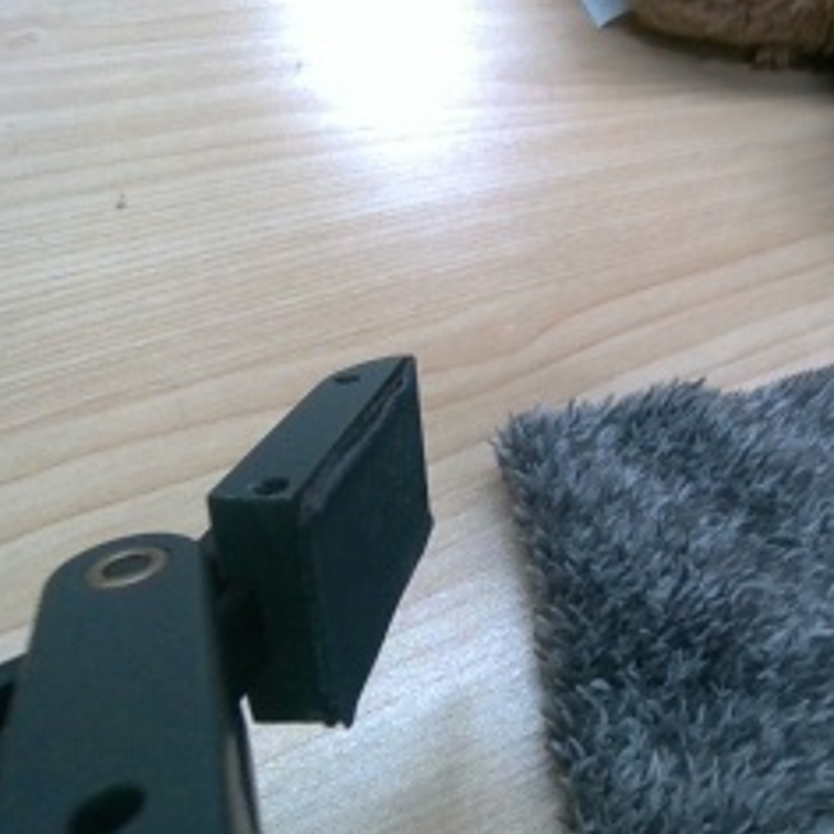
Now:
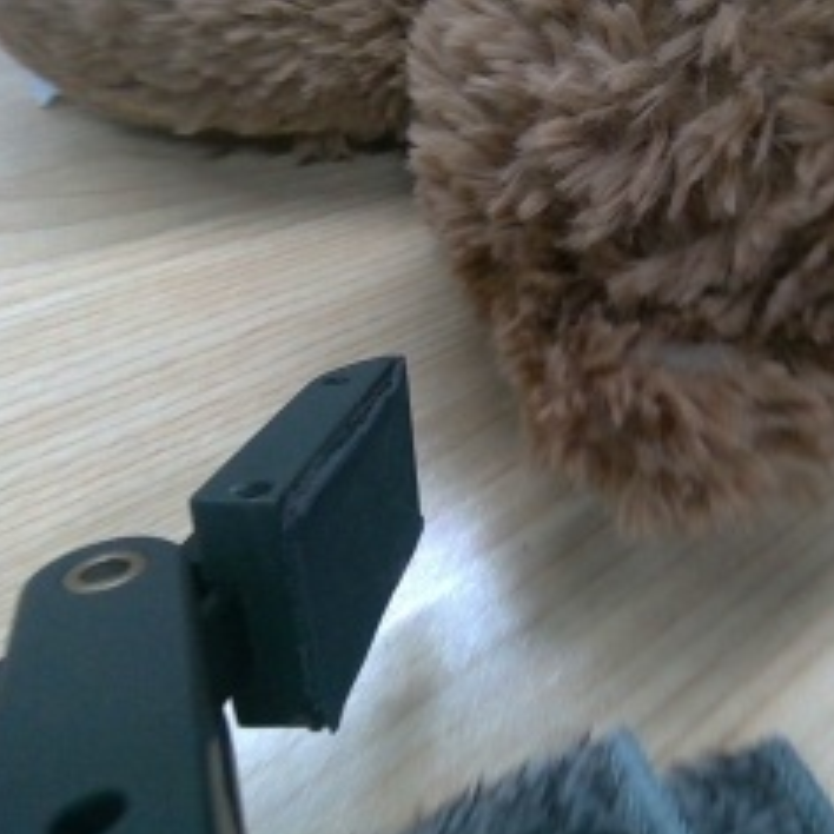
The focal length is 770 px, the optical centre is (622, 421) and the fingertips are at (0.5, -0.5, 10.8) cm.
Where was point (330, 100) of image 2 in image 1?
[804, 16]
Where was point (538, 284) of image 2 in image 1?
out of view
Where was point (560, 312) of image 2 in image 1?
out of view
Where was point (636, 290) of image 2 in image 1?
out of view
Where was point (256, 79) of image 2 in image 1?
out of view
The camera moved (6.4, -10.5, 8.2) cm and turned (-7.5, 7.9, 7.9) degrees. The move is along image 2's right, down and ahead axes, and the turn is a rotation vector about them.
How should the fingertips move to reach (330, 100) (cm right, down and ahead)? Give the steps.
Same point in image 1: (804, 16)
Lens distortion: small
Without the rotation = (804, 16) rotated by (7.5, -7.9, -7.9) degrees = (638, -129)
Parallax in x = 638 - 330 = 308 px
Pixels from centre = 638 - 622 = 16 px
Depth = (focal length * move right - pixels from centre * move ahead) / parallax = (770 * 6.4 - 16 * 8.2) / 308 = (4928 - 131.2) / 308 = 4796.8 / 308 = 15.6 cm
Right of the camera = (x - centre x) * depth / focal length = (330 - 622) * 15.6 / 770 = -5.9 cm
Down from the camera = (y - centre y) * depth / focal length = (100 - 421) * 15.6 / 770 = -6.5 cm
From the fingertips = (right, down, depth) - fingertips = (-5.9, -6.5, 15.6) - (0.5, -0.5, 10.8) = (-6.4, -6.0, 4.8) cm
Between the fingers? no
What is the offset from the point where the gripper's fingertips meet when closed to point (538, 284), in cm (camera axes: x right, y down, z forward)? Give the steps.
Same point in image 1: out of view, so can't triangulate
Depth by eye ~ 11.3 cm
Right of the camera = (x - centre x) * depth / focal length = (538 - 622) * 11.3 / 770 = -1.2 cm
Down from the camera = (y - centre y) * depth / focal length = (284 - 421) * 11.3 / 770 = -2.0 cm
From the fingertips = (right, down, depth) - fingertips = (-1.2, -2.0, 11.3) - (0.5, -0.5, 10.8) = (-1.7, -1.5, 0.5) cm
Between the fingers? maybe
